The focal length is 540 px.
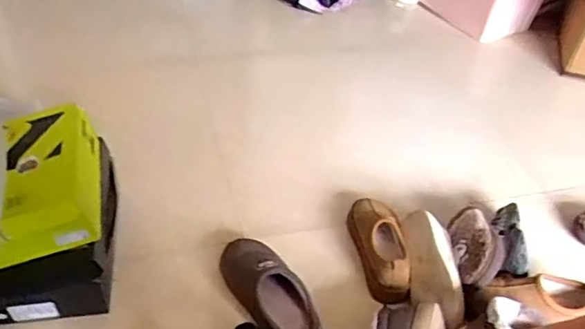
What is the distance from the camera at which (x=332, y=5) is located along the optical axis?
6.821 ft

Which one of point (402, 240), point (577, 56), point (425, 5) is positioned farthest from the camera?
point (425, 5)

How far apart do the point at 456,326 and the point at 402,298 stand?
0.397ft

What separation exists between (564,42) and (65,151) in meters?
1.462

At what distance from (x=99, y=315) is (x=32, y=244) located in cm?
20.5

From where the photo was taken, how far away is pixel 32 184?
968 mm

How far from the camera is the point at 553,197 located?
4.497 feet

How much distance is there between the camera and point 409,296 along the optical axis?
111.0 centimetres

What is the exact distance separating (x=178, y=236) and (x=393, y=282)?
1.521ft

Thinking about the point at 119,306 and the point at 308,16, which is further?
the point at 308,16

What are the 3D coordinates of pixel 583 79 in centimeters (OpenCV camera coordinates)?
(94.9, -27.7, 177.8)

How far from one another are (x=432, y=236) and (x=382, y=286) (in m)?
0.145

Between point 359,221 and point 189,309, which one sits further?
point 359,221

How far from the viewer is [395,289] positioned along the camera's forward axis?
3.546 ft

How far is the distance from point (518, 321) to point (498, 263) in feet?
0.415

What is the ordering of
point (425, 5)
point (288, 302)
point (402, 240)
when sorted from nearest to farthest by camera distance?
point (288, 302)
point (402, 240)
point (425, 5)

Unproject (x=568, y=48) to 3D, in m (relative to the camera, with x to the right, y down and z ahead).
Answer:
(0.855, -0.359, 1.690)

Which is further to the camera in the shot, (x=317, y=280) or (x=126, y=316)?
(x=317, y=280)

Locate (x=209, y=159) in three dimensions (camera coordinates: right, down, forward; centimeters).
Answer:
(-22.1, -1.4, 145.7)

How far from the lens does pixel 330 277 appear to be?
3.799 feet

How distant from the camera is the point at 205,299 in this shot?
109.9cm

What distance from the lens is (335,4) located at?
2057 millimetres

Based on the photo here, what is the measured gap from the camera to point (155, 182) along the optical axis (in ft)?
4.454
